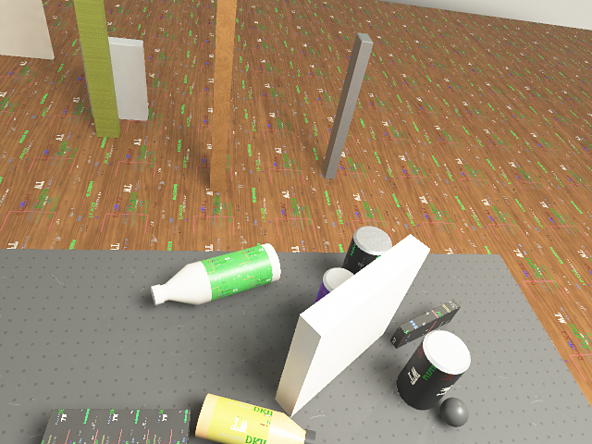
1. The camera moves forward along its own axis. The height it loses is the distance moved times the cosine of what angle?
47°
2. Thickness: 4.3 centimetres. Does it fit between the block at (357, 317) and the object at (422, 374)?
yes
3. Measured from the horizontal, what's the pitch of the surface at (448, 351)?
0°
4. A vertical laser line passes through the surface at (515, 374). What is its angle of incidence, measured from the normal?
0°
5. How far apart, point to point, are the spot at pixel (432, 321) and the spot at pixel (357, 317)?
24.3 centimetres
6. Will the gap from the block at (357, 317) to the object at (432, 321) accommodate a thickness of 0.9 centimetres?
yes
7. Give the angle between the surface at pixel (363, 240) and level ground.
1°
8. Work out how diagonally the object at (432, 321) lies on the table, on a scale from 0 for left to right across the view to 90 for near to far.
30°
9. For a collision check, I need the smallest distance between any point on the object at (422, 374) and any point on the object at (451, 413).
0.5 centimetres
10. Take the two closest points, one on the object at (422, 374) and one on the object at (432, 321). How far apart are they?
3.8 centimetres
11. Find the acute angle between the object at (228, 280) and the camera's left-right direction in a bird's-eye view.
28°
